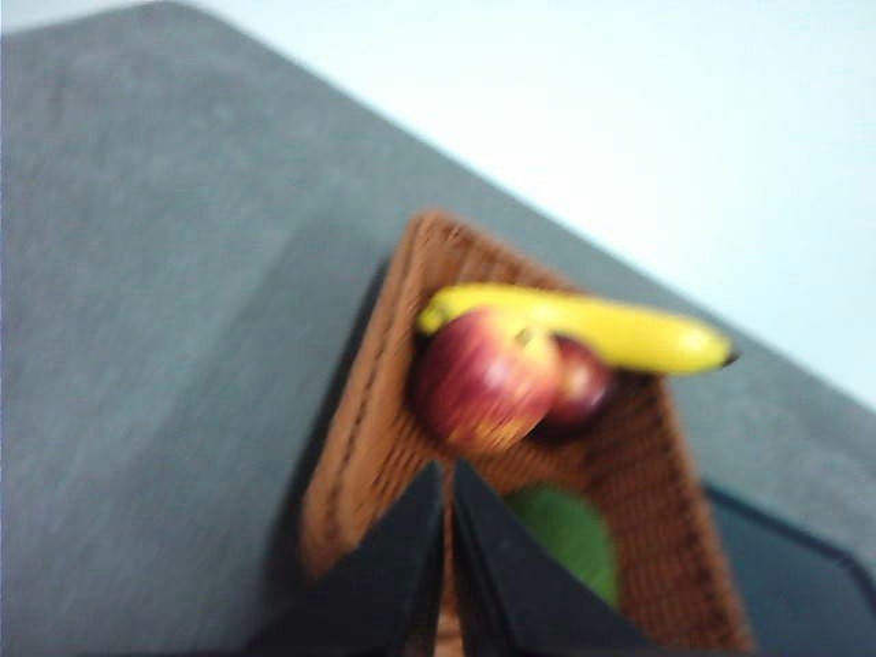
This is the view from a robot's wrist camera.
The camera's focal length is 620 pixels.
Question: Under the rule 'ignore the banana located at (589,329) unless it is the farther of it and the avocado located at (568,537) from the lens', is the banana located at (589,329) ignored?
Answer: no

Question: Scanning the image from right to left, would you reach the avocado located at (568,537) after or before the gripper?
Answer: before

